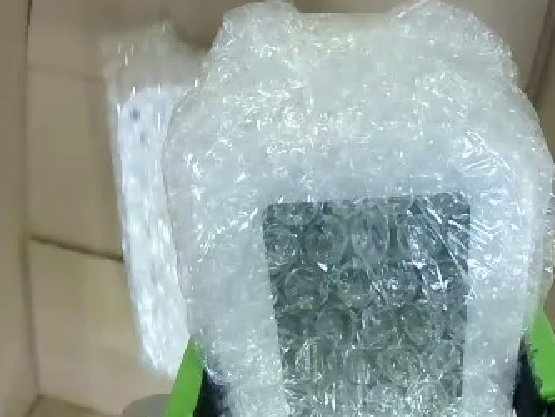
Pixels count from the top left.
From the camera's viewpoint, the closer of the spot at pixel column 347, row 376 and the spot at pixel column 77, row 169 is the spot at pixel column 347, row 376.
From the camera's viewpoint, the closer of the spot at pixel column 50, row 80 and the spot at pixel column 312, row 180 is the spot at pixel column 312, row 180.
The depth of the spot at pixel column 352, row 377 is 0.120 meters.
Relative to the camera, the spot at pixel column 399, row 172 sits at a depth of 0.103 meters.
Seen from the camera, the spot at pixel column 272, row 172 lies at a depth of 0.105 meters.
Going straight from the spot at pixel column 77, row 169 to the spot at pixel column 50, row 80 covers 0.047 meters.
